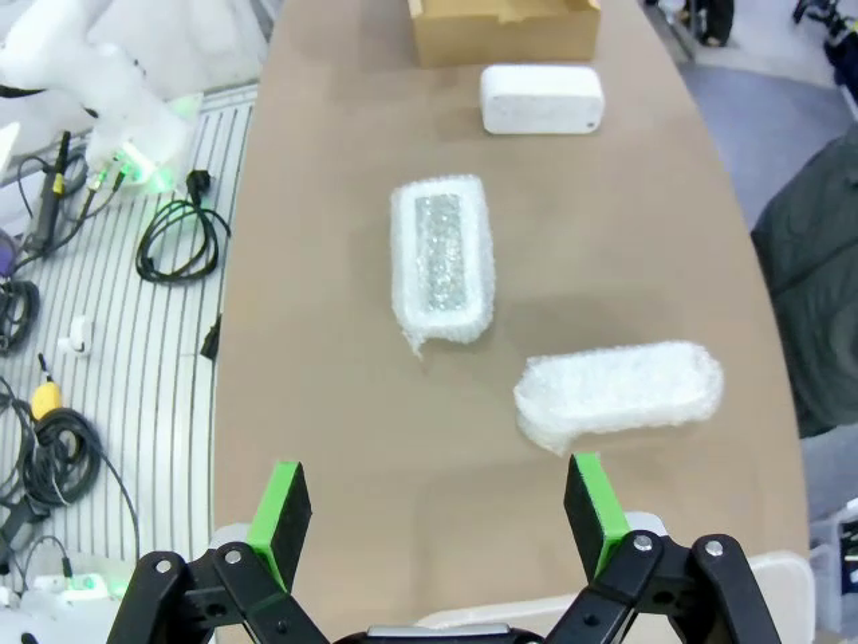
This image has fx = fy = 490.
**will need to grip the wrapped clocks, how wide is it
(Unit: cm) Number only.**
8.9

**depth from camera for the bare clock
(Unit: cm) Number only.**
48.1

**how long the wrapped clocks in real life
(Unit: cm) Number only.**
14.7

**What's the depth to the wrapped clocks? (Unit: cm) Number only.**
42.2

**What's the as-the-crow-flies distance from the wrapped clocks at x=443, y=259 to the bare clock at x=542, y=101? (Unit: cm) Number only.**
22.5

